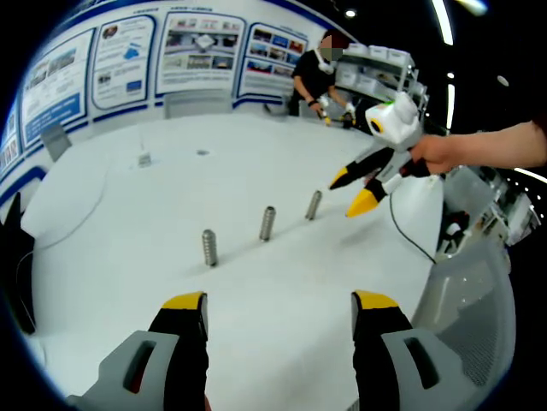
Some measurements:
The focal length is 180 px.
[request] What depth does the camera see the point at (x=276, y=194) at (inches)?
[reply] Looks like 14.4in.
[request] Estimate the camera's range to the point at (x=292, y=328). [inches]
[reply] About 6.7in from the camera.
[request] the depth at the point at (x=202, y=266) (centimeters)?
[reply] Its depth is about 21.0cm.
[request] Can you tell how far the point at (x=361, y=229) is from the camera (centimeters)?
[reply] 32.7cm or so.
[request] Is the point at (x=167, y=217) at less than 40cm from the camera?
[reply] Yes.
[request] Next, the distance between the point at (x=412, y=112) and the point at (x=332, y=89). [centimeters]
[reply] Around 144.2cm.
